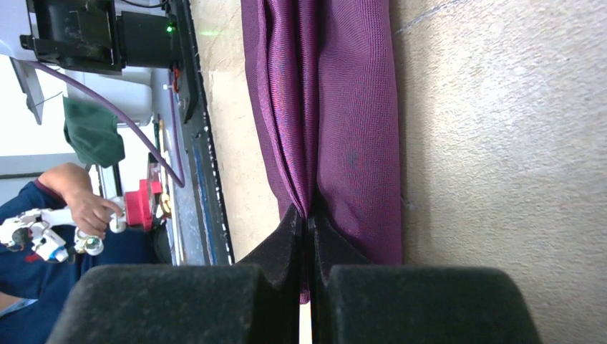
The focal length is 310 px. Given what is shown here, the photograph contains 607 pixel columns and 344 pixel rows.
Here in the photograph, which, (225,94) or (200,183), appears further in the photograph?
(200,183)

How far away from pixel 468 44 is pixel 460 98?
0.045 ft

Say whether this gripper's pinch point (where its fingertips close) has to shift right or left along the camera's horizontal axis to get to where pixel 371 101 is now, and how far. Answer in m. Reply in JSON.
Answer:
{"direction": "right", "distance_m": 0.021}

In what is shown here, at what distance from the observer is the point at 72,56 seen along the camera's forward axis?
0.314 m

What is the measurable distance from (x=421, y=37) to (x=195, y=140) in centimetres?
34.1

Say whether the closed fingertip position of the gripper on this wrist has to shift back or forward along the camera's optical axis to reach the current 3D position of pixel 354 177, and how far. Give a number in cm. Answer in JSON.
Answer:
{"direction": "back", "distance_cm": 4.7}

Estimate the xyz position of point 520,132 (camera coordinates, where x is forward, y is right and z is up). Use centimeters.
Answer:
(7.2, 4.9, 1.1)

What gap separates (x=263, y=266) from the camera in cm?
7.6

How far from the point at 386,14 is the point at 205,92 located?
28.2cm

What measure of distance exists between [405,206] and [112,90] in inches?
29.09

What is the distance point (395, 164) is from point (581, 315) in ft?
0.184

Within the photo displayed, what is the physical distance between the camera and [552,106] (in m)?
0.066

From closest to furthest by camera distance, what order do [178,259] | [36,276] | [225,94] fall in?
[225,94], [178,259], [36,276]

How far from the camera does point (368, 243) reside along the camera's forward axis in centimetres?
10.2

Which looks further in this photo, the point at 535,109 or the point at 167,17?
the point at 167,17

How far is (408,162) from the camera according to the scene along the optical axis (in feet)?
0.336

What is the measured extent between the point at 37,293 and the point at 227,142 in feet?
3.067

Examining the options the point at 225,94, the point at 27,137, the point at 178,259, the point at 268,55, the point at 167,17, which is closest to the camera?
the point at 268,55

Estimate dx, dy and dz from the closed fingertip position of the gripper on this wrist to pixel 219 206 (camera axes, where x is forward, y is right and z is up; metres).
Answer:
(0.176, -0.093, -0.016)

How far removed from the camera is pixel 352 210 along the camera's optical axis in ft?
0.343

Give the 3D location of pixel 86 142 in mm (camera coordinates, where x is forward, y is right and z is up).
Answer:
(695, -504, 79)

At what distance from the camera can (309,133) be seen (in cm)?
11.8

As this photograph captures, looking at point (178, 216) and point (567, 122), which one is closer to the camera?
point (567, 122)

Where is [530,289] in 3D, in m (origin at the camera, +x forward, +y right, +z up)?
(0.074, 0.053, -0.027)

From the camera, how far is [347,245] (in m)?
0.093

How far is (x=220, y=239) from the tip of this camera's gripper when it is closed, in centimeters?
21.8

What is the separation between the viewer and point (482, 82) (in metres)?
0.078
